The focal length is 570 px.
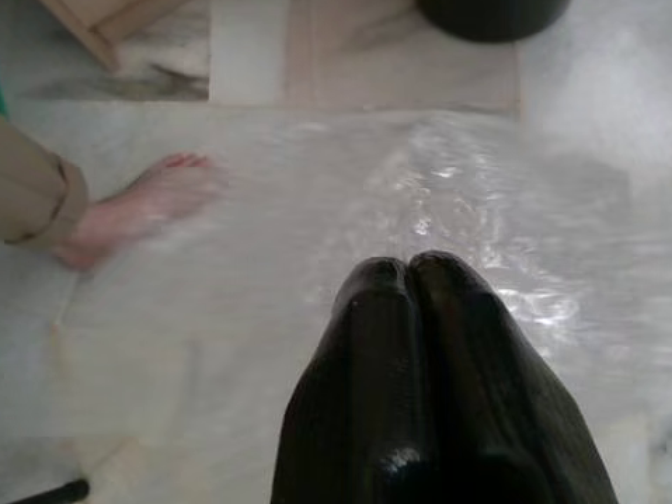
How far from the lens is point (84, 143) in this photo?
33.52 inches

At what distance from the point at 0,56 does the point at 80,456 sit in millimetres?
620

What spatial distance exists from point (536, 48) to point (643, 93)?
156mm

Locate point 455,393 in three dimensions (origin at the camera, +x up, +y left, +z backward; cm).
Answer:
(-1.6, -1.3, -6.3)

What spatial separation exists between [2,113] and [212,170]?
0.357 metres

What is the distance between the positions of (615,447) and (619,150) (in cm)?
36.0

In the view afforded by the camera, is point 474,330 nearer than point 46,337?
Yes

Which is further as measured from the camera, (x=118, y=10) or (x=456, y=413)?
(x=118, y=10)

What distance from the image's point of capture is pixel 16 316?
2.690 feet

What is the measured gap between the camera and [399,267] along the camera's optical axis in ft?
0.293

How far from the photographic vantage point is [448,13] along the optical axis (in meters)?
0.756

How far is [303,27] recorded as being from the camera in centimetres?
84.2

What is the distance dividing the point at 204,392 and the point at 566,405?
69.5 centimetres

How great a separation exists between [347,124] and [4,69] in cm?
54.7

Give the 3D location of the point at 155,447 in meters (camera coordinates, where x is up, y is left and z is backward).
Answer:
(-0.235, 0.217, -0.708)

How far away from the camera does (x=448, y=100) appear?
0.789m

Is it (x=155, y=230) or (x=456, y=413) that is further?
(x=155, y=230)

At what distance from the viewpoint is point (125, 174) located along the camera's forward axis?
2.714 ft

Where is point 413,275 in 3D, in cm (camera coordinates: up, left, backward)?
(-0.4, -1.2, -8.6)

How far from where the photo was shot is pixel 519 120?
2.474ft

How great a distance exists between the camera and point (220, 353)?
72.3cm
